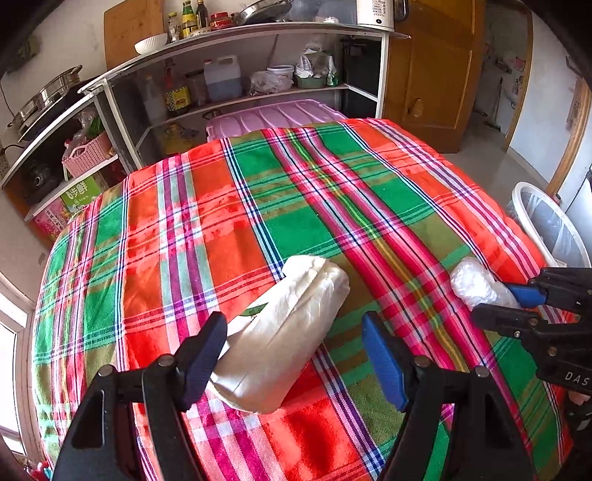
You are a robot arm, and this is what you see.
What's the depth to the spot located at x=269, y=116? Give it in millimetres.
The distance from the camera to the spot located at x=269, y=116 is 790 millimeters.
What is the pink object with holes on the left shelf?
a basket
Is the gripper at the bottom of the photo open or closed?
open
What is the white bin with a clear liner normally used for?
holding trash
